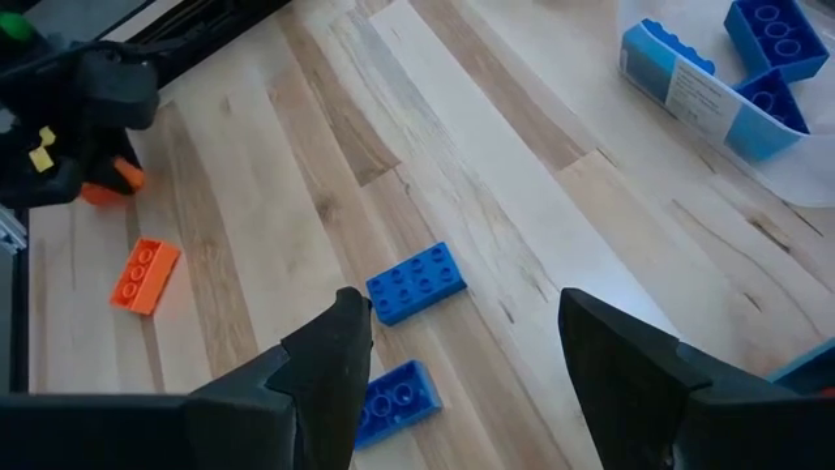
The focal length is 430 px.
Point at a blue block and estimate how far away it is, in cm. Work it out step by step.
Pixel: (401, 396)
Endpoints: (376, 380), (401, 428)
Size in the image = √((401 − 376)² + (428 − 380)²) = 54 px
Actual size ≈ 3.4 cm
Distance = focal length × actual size ÷ size in the image = 430 × 3.4 ÷ 54 = 27.1 cm
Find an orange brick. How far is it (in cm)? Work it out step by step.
Pixel: (154, 255)
Endpoints: (129, 310), (160, 242)
Size in the image = √((160 − 129)² + (310 − 242)²) = 75 px
Actual size ≈ 6.4 cm
Distance = focal length × actual size ÷ size in the image = 430 × 6.4 ÷ 75 = 36.7 cm
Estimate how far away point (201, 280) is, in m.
0.38
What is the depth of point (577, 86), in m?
0.34
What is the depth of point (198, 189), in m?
0.42
